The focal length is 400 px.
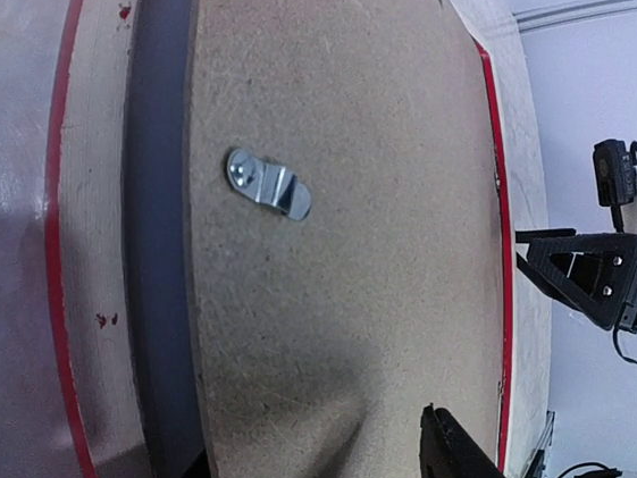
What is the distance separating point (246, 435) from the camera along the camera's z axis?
3.05 inches

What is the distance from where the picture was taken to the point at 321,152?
0.360 ft

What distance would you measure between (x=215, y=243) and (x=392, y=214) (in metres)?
0.082

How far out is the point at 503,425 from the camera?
0.319m

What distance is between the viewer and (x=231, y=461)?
0.071 metres

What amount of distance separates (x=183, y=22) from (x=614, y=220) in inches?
13.38

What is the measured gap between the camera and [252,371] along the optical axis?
82 mm

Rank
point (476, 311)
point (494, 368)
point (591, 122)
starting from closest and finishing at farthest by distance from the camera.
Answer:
point (476, 311) → point (494, 368) → point (591, 122)

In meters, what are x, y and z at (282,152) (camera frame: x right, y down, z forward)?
(-0.009, -0.021, 0.096)

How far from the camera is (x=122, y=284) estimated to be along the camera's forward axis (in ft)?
0.337

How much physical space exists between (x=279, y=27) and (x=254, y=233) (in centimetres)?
5.6

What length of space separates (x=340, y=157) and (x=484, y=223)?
18.7cm

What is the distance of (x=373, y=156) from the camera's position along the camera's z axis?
0.441ft

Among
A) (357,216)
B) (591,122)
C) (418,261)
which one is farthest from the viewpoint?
(591,122)

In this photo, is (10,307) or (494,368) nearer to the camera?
(10,307)

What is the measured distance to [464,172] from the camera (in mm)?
233

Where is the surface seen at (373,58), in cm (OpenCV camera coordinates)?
(2.0, -6.8, 14.0)

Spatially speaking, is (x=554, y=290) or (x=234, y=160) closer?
(x=234, y=160)

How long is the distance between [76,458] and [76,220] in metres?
0.066

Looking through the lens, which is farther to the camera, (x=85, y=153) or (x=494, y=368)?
(x=494, y=368)

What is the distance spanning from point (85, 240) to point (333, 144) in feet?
0.246

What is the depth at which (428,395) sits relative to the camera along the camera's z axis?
0.165 metres

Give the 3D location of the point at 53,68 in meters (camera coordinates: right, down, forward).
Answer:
(-0.073, -0.046, 0.087)
